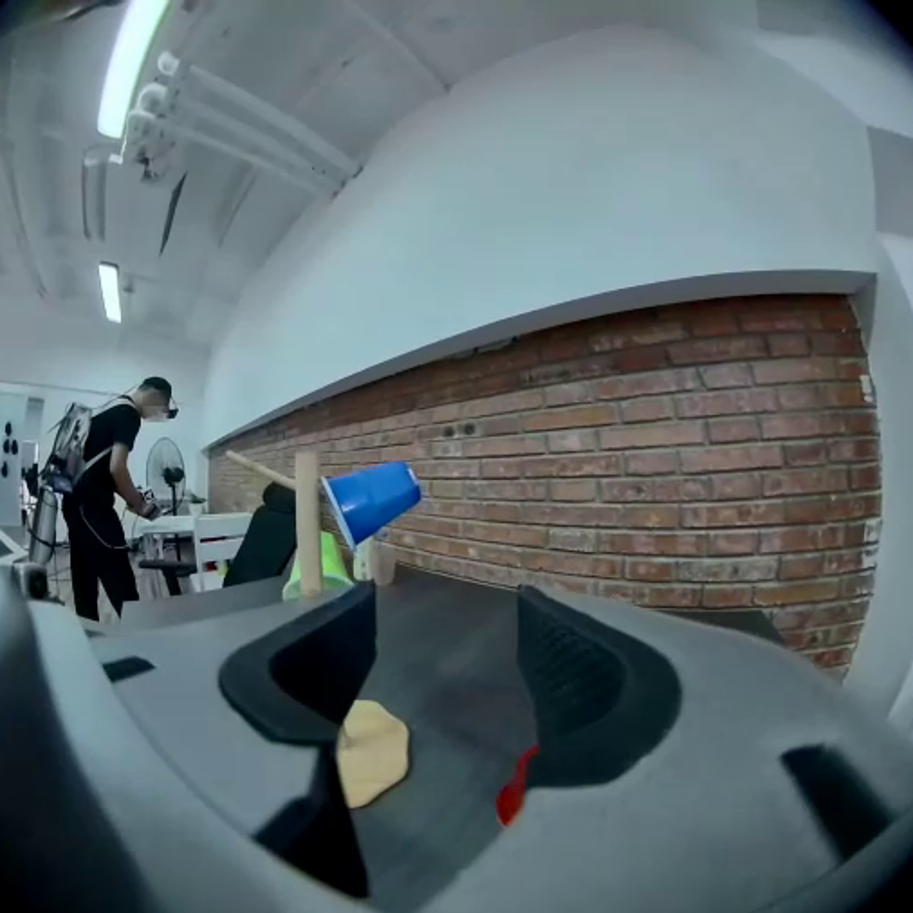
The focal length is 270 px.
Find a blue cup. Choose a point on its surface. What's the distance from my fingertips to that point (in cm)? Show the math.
Where the fingertips would meet: pixel (423, 578), depth ~ 10.7 cm
Blue cup: pixel (368, 498), depth ~ 22.3 cm
Ahead = object depth - fingertip depth = 22.3 - 10.7 = 11.6 cm
Right of the fingertips ~ -5.3 cm
Down from the fingertips ~ -1.2 cm
Total distance = sqrt(ahead**2 + right**2 + down**2) = sqrt(11.6**2 + (-5.3)**2 + (-1.2)**2) = 12.8 cm
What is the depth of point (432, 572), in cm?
82.6
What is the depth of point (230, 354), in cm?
242.3
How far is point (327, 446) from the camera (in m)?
1.251
